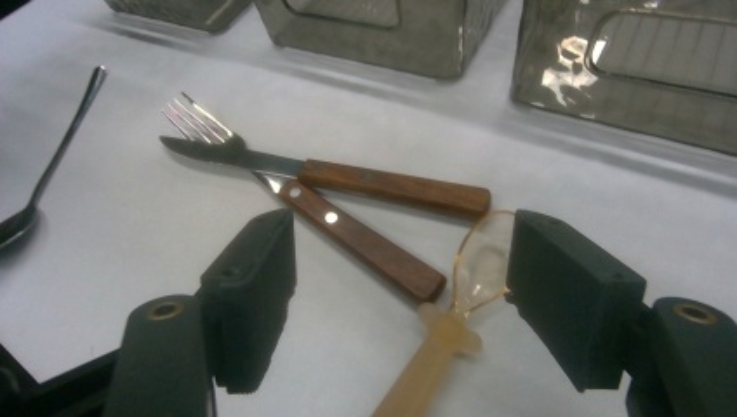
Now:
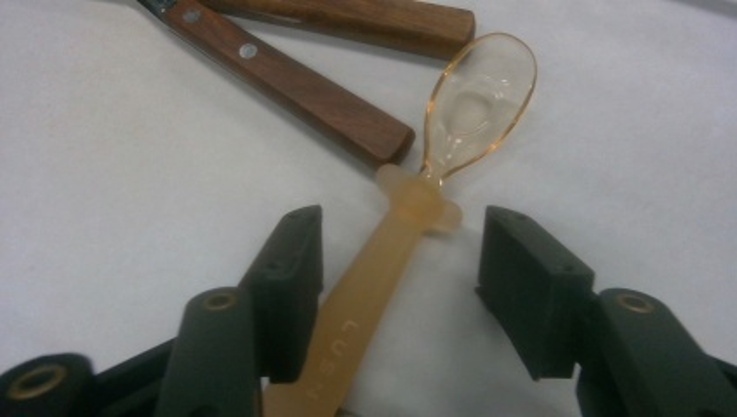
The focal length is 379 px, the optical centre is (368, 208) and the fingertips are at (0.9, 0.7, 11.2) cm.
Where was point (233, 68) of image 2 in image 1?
[320, 228]
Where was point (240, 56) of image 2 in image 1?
[326, 221]
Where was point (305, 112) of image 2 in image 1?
[369, 262]
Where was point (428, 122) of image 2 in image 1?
[456, 271]
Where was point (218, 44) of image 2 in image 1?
[312, 212]
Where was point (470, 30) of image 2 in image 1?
[486, 203]
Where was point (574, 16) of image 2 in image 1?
[568, 187]
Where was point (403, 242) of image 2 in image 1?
[438, 361]
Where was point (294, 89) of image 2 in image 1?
[362, 246]
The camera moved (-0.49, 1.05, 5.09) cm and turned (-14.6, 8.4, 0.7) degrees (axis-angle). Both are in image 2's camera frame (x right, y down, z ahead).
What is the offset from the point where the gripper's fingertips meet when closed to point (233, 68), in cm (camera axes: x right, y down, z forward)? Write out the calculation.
In image 1: (320, 228)
Lens distortion: small
Without the rotation = (320, 228) rotated by (14.6, -8.4, -0.7) degrees = (260, 130)
Shift in y = 130 - 68 = 62 px
Pixels from centre = 130 - 208 = -78 px
Depth = (focal length * move down - pixels from centre * move ahead) / shift = (379 * 1.05 - (-78) * 5.09) / 62 = (397.95 - (-397.02)) / 62 = 794.97 / 62 = 12.8 cm
Right of the camera = (x - centre x) * depth / focal length = (233 - 368) * 12.8 / 379 = -4.6 cm
Down from the camera = (y - centre y) * depth / focal length = (68 - 208) * 12.8 / 379 = -4.7 cm
From the fingertips = (right, down, depth) - fingertips = (-4.6, -4.7, 12.8) - (0.9, 0.7, 11.2) = (-5.5, -5.4, 1.6) cm
Between the fingers? no
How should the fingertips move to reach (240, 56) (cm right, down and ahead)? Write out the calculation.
In image 1: (326, 221)
Lens distortion: small
Without the rotation = (326, 221) rotated by (14.6, -8.4, -0.7) degrees = (266, 123)
Shift in y = 123 - 56 = 67 px
Pixels from centre = 123 - 208 = -85 px
Depth = (focal length * move down - pixels from centre * move ahead) / shift = (379 * 1.05 - (-85) * 5.09) / 67 = (397.95 - (-432.65)) / 67 = 830.6 / 67 = 12.4 cm
Right of the camera = (x - centre x) * depth / focal length = (240 - 368) * 12.4 / 379 = -4.2 cm
Down from the camera = (y - centre y) * depth / focal length = (56 - 208) * 12.4 / 379 = -5.0 cm
From the fingertips = (right, down, depth) - fingertips = (-4.2, -5.0, 12.4) - (0.9, 0.7, 11.2) = (-5.1, -5.7, 1.2) cm
Between the fingers? no
